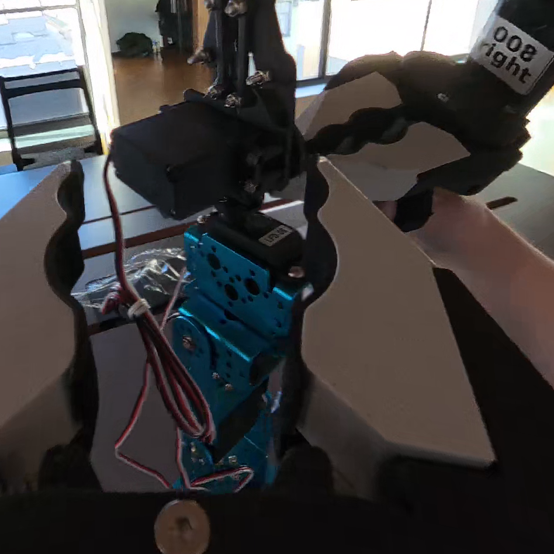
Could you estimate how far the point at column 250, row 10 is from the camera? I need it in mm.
133 millimetres

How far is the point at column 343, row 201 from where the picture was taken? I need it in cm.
11.2 centimetres

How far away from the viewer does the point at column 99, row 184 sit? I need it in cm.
178.3 centimetres

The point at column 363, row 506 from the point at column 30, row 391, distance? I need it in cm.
4.6 centimetres

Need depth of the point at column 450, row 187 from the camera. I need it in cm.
22.3 centimetres

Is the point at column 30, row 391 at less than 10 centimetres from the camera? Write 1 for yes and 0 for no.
1

